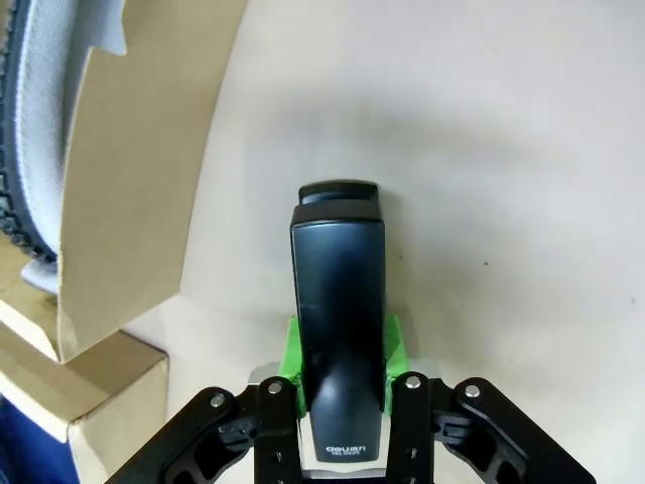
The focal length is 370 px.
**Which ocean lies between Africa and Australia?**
The Indian Ocean lies between Africa and Australia.

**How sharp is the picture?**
Slightly soft and a bit grainy

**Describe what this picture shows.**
A robotic gripper with green pads is at a black stapler on a pale surface, with open cardboard boxes holding other items on the left.

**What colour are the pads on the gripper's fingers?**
The pads on the gripper's fingers are bright green.

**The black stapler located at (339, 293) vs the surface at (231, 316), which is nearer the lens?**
black stapler located at (339, 293)

